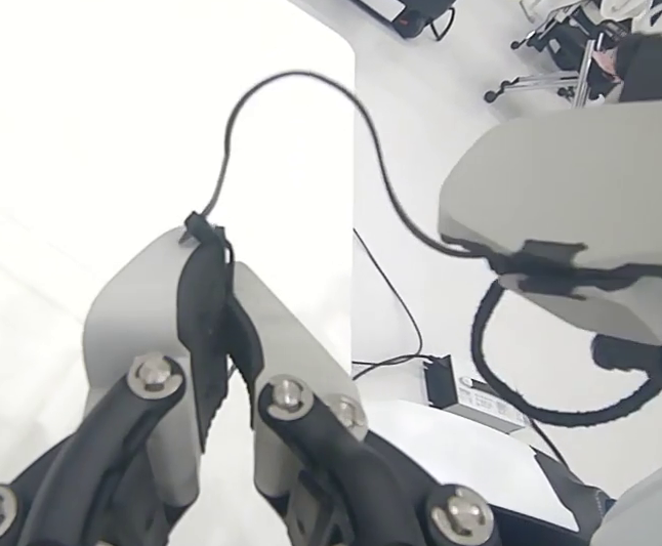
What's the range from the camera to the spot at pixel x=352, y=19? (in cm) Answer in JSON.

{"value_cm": 234.1}

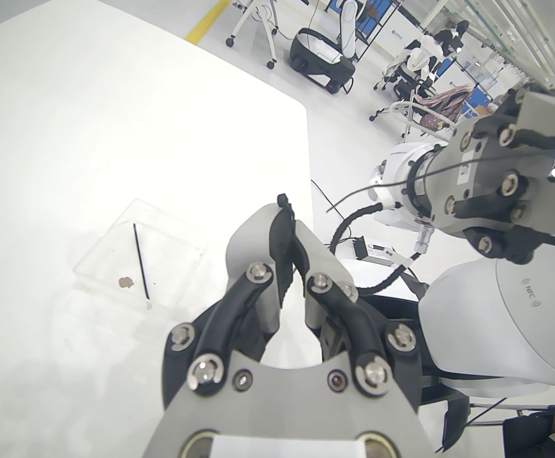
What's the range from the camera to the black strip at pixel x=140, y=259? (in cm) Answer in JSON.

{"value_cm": 26.0}

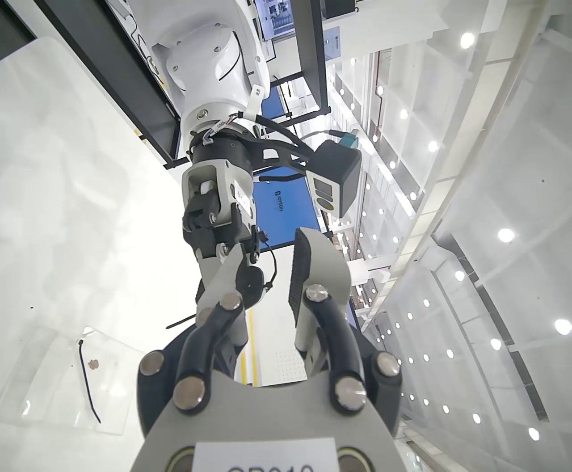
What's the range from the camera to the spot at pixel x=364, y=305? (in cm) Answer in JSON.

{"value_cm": 591.2}

